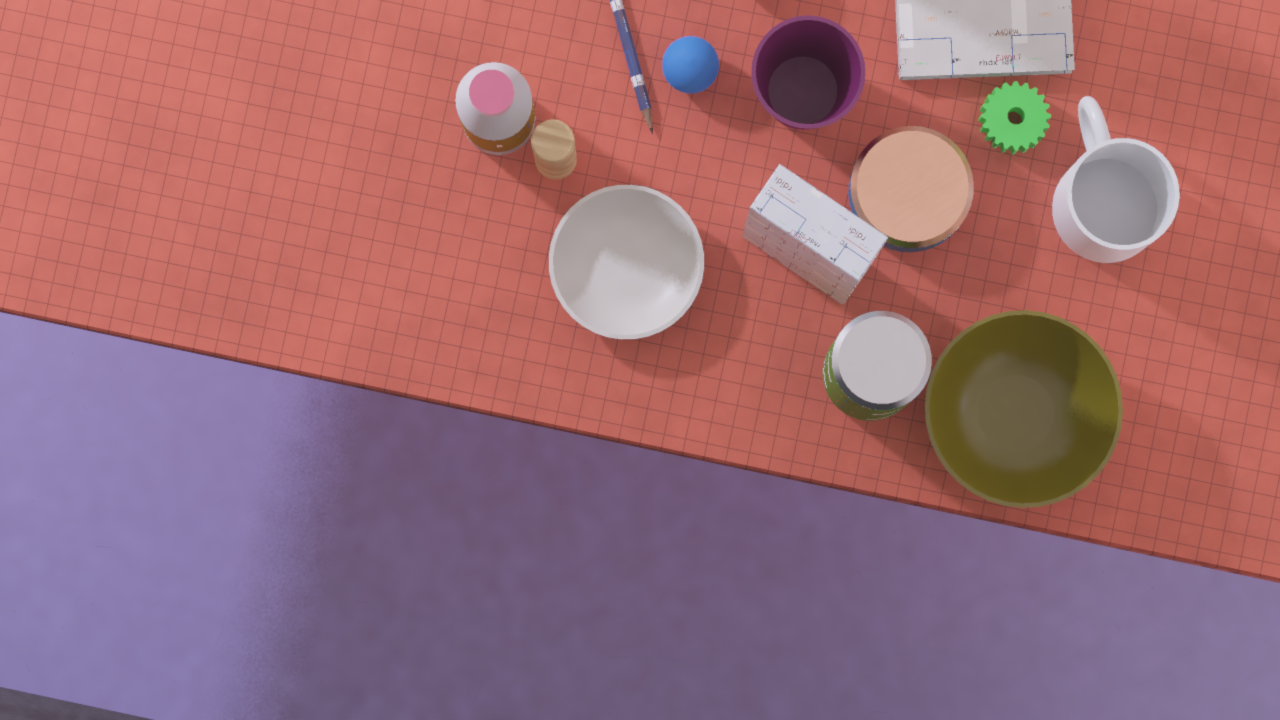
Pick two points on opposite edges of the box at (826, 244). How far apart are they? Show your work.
True size ≈ 8.4 cm
Edge pixels: (757, 198), (865, 271)
Apparent size = √((865 - 757)² + (271 - 198)²) = 130 px
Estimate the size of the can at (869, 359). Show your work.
True size ≈ 6.5 cm
Edge pixels: (841, 331), (911, 400)
Apparent size = √((911 - 841)² + (400 - 331)²) = 98 px
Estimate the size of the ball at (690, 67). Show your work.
True size ≈ 3.9 cm
Edge pixels: (690, 36), (690, 93)
Apparent size = 93 - 36 = 57 px
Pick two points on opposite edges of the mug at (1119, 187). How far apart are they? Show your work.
True size ≈ 8.7 cm
Edge pixels: (1099, 261), (1133, 139)
Apparent size = √((1133 - 1099)² + (261 - 139)²) = 127 px
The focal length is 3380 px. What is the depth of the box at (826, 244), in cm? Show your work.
Distance = focal length × true size / apparent size = 3380 × 8.4 / 130 = 218.4 cm
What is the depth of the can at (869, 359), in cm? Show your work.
Distance = focal length × true size / apparent size = 3380 × 6.5 / 98 = 224.2 cm
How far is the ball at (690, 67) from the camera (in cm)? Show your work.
Distance = focal length × true size / apparent size = 3380 × 3.9 / 57 = 231.3 cm
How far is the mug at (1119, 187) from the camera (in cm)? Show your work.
Distance = focal length × true size / apparent size = 3380 × 8.7 / 127 = 231.5 cm
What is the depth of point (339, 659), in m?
3.049
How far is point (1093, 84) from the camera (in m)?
2.370
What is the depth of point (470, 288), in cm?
235.8
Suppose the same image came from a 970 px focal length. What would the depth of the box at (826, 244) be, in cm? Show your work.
Distance = focal length × true size / apparent size = 970 × 8.4 / 130 = 62.7 cm
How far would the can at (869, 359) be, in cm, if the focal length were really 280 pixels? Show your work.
Distance = focal length × true size / apparent size = 280 × 6.5 / 98 = 18.6 cm
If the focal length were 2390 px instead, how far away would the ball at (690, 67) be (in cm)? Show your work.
Distance = focal length × true size / apparent size = 2390 × 3.9 / 57 = 163.5 cm
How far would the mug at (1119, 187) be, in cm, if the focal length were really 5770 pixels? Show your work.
Distance = focal length × true size / apparent size = 5770 × 8.7 / 127 = 395.3 cm
